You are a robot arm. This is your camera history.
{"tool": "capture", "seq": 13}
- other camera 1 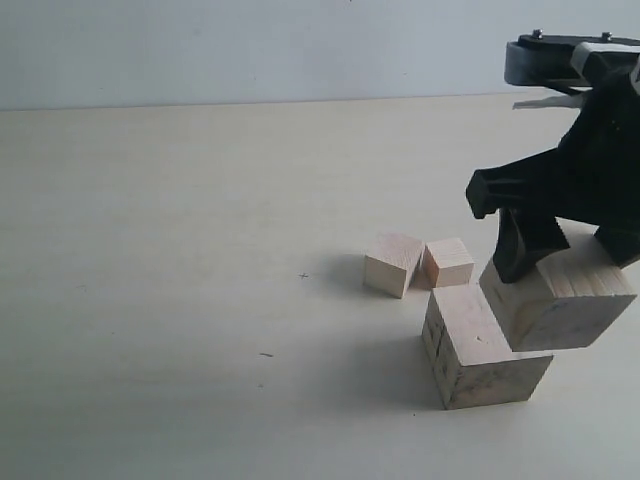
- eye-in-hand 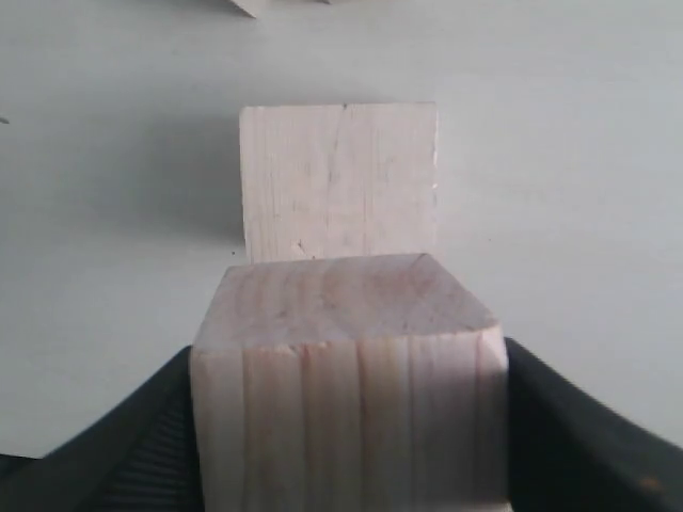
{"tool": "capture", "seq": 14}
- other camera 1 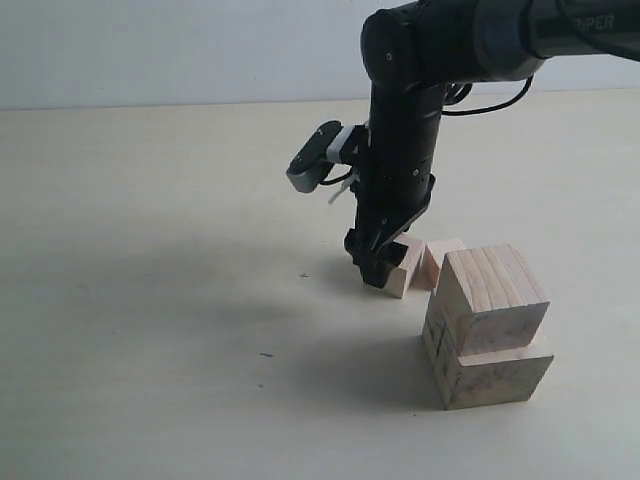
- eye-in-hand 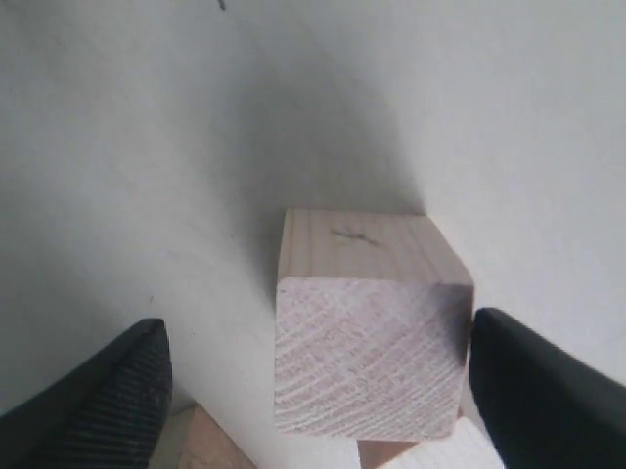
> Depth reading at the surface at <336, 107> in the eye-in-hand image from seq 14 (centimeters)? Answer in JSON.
{"result_cm": 15.5}
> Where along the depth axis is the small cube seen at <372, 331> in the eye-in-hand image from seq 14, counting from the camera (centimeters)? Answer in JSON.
{"result_cm": 12.1}
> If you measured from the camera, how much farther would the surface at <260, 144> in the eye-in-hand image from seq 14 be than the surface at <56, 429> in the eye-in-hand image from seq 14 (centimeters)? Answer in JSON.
{"result_cm": 8.6}
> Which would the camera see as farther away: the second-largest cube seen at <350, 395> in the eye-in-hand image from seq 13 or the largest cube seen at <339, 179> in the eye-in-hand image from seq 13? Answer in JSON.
{"result": "largest cube"}
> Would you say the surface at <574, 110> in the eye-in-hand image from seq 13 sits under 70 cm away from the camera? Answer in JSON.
{"result": true}
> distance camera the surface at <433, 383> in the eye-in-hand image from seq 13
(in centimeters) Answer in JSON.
{"result_cm": 9.6}
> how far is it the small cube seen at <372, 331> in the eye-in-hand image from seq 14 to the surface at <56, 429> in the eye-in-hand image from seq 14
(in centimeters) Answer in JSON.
{"result_cm": 7.2}
